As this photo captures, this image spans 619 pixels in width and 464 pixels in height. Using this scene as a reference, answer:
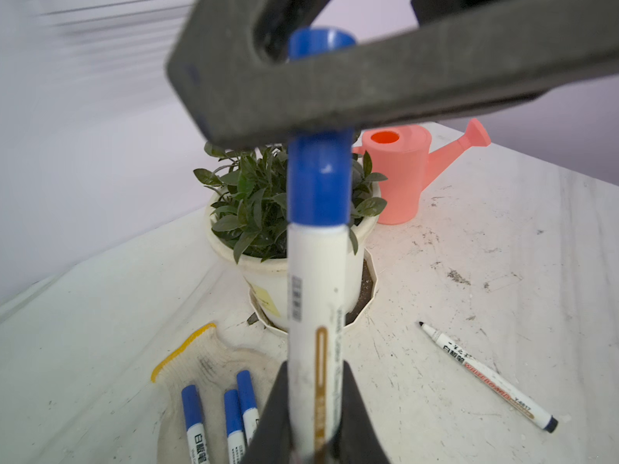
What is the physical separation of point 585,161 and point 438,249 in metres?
0.378

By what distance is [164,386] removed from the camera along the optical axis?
10.87 inches

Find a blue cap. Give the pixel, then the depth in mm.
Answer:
(318,185), 50 mm

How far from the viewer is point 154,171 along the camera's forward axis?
0.434 meters

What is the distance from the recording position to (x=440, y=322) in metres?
0.294

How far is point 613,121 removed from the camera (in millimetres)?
422

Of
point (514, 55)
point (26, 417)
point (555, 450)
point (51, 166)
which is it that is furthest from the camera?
point (51, 166)

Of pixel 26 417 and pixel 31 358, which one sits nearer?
pixel 26 417

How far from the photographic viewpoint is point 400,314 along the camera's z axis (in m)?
0.306

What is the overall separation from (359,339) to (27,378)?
38.5cm

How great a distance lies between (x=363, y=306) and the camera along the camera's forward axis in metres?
0.313

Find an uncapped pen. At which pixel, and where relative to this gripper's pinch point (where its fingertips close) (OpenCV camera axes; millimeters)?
(486, 377), offset (164, 78, 146)

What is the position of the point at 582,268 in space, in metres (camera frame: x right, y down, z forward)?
(0.340, 0.043, 0.315)

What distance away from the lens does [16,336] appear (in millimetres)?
355

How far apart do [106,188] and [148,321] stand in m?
0.212

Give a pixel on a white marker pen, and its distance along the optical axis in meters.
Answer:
[314, 289], 0.054 meters

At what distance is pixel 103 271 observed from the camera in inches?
16.54

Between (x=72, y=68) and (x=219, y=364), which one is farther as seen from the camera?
(x=72, y=68)

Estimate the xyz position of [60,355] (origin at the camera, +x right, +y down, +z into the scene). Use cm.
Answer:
(-30.2, 14.0, 32.8)

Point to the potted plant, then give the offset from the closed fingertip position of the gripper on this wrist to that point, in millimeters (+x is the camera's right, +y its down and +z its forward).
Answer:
(249,209), offset (-45, -65, 96)

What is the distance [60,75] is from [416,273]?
0.505m

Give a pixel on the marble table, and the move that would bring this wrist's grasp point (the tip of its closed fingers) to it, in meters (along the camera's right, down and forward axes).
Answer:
(555, 261), offset (0.315, -0.014, 0.233)
